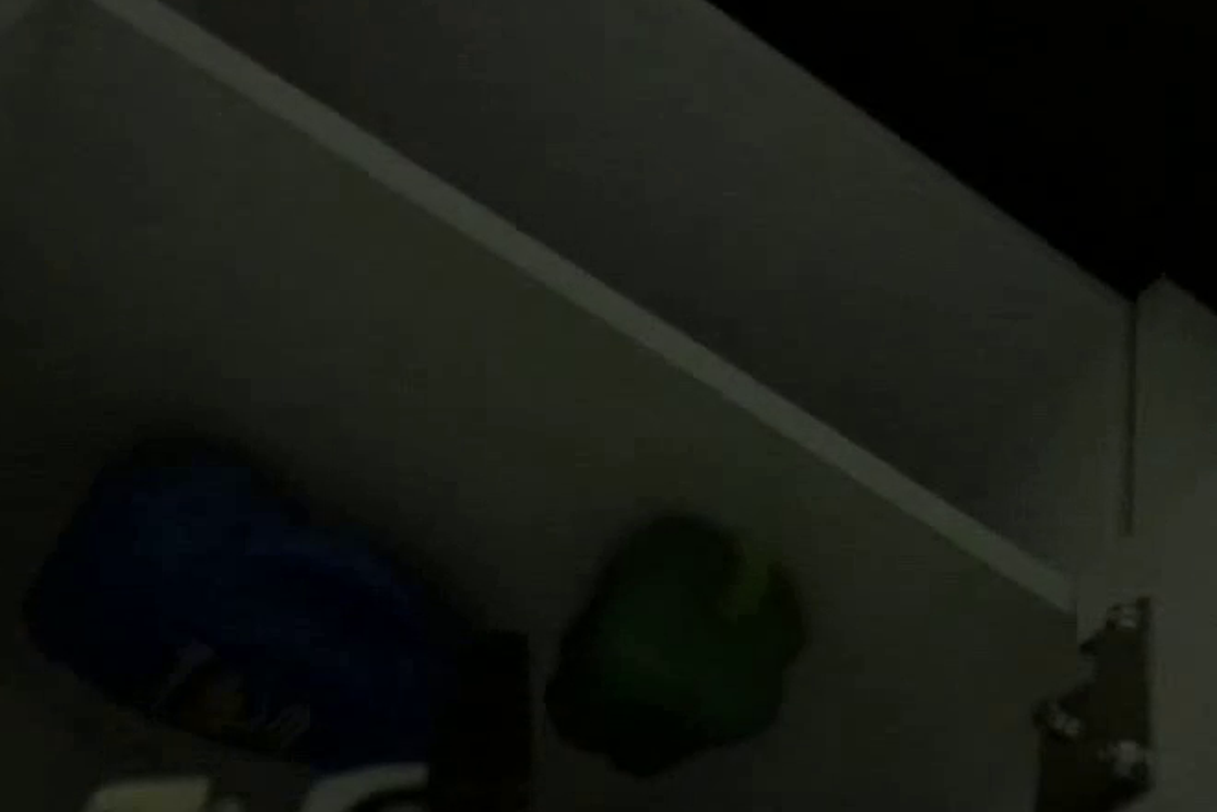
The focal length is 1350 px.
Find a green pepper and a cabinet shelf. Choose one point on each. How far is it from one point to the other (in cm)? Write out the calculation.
Green pepper: pixel (681, 652), depth ≈ 28.5 cm
Cabinet shelf: pixel (369, 303), depth ≈ 27.0 cm
Gap in the image plane ≈ 9.4 cm
Depth gap = 28.5 − 27.0 = 1.5 cm
Total distance = √(gap in the image plane² + depth gap²) = √(9.4² + 1.5²) = 9.5 cm
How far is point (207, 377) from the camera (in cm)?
29.6
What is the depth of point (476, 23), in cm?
34.4
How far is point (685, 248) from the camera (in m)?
0.371
